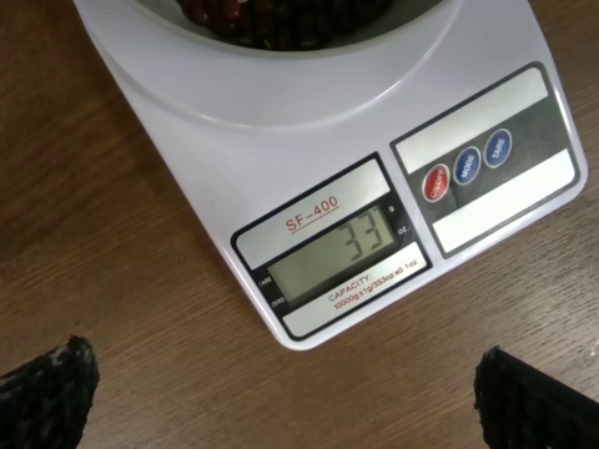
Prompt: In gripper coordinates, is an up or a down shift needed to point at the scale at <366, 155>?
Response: Up.

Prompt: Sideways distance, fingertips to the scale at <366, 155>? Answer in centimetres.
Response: 2.9 cm to the right.

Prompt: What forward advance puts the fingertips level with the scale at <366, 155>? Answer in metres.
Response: Roughly 0.085 m.

